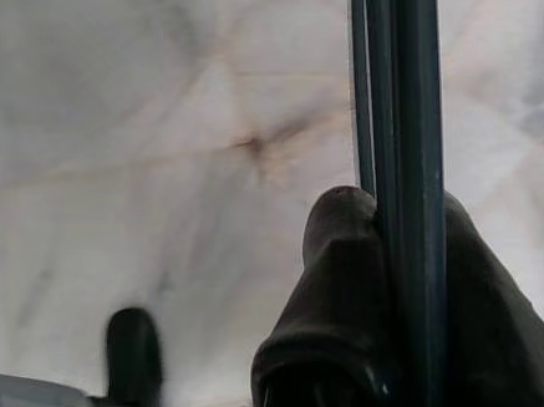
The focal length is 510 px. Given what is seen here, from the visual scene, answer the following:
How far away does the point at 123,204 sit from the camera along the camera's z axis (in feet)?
2.148

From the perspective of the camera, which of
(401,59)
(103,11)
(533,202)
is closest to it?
(401,59)

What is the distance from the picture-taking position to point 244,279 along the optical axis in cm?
63.2

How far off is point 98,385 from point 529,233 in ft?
1.843

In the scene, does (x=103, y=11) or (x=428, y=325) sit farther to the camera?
(x=103, y=11)

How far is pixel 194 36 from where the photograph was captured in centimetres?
68.0

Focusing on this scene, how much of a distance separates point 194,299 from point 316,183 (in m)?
0.207

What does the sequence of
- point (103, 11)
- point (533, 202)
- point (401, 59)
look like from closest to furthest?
point (401, 59) < point (533, 202) < point (103, 11)

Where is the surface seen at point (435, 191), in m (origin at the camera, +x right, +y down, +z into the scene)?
(0.020, -0.002, 0.061)

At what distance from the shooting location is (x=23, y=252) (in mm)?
661

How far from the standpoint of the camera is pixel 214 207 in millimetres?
642

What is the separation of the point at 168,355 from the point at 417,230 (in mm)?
618

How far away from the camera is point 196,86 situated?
0.663m

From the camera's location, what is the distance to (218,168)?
25.28 inches

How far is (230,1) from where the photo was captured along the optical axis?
0.679m

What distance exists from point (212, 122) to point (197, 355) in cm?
28.8

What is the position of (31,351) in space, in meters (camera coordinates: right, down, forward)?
(-0.292, 0.179, 0.647)

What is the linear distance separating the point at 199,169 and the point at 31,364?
310mm

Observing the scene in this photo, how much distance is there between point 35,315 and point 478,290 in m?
0.677

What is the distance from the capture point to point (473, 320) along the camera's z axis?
0.061m

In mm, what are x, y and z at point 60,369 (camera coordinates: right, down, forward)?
(-255, 199, 642)

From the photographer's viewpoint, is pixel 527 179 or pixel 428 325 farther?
pixel 527 179

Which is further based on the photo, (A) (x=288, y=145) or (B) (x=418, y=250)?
(A) (x=288, y=145)
